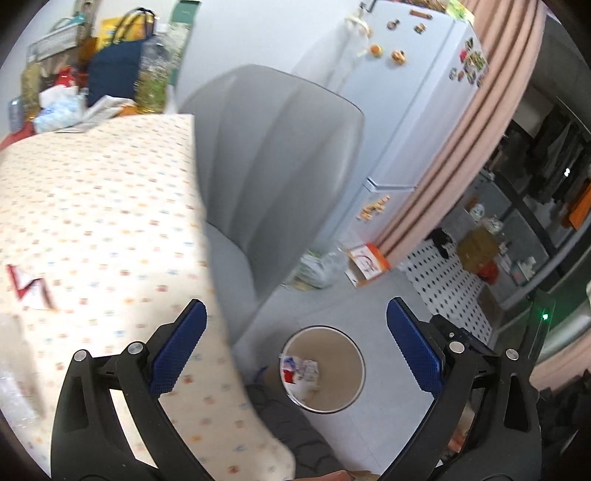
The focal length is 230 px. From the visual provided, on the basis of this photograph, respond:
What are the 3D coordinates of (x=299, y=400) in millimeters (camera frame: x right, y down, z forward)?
(14, 520, 591)

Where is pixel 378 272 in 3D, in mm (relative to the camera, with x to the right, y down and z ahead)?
(487, 208, 1267)

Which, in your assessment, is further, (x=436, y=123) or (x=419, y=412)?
(x=419, y=412)

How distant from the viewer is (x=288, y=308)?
1.041 metres

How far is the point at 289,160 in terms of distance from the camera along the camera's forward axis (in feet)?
1.552

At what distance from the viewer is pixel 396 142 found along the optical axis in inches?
30.31

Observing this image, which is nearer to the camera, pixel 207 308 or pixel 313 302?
pixel 207 308

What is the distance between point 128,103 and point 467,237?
303.7 centimetres

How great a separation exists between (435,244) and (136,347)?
2.508 m

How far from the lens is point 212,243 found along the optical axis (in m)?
0.606

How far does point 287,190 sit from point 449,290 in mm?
1866

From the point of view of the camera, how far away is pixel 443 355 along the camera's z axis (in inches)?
2.41

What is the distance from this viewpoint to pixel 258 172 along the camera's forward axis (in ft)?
1.724

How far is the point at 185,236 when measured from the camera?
0.238 m

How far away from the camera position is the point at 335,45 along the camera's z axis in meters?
0.787

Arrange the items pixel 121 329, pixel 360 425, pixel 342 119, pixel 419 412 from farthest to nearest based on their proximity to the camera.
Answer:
pixel 419 412, pixel 360 425, pixel 342 119, pixel 121 329

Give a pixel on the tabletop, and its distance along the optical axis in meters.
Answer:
(111, 207), 0.216 meters

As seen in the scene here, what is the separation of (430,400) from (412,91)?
1.553 m
